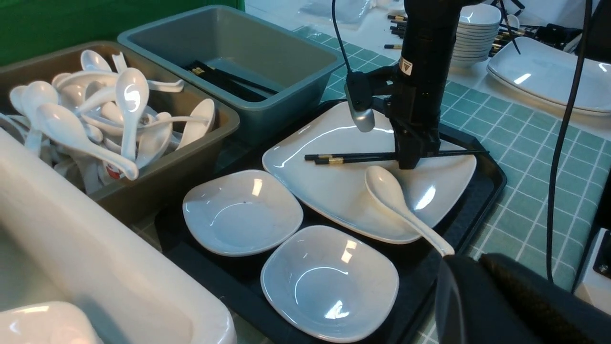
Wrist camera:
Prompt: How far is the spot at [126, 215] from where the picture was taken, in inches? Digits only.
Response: 18.5

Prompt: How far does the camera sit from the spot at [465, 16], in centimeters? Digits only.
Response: 82.8

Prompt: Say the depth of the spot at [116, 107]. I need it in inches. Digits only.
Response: 20.5

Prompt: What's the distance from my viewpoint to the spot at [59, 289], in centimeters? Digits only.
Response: 42.5

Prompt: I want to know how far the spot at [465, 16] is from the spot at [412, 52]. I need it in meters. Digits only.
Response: 0.440

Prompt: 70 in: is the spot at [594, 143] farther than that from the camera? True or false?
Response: False.

